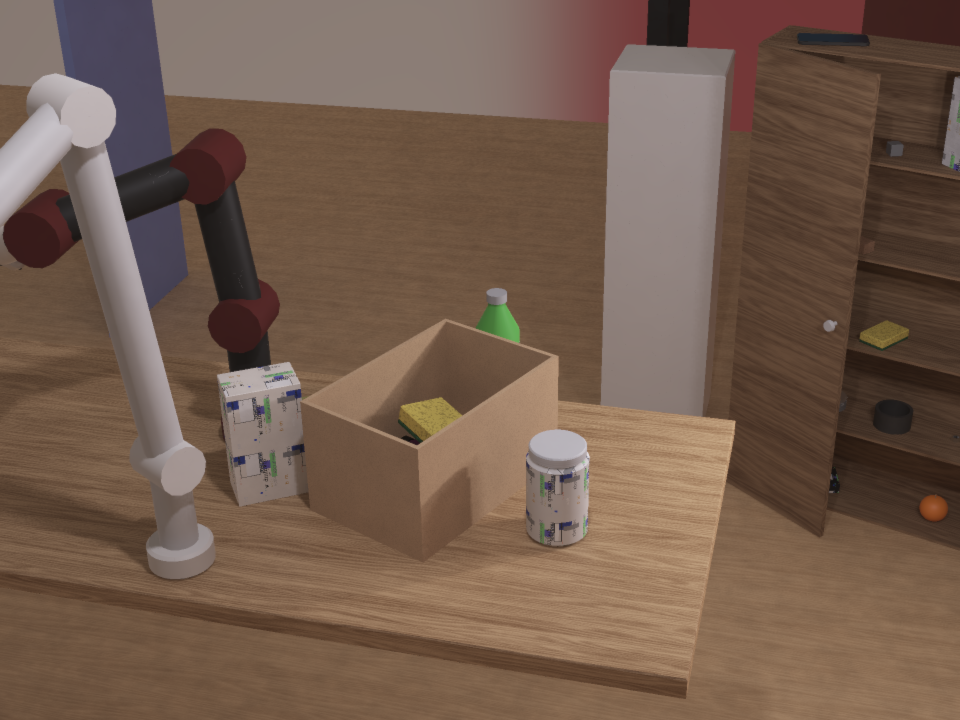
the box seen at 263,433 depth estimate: 5.8 feet
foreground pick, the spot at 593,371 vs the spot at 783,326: the spot at 783,326
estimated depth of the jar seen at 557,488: 5.5 feet
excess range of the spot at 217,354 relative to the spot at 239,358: 7.8 feet
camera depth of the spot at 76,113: 4.5 feet
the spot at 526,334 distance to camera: 14.3 feet
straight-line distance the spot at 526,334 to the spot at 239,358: 8.2 feet
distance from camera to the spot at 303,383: 7.0 feet
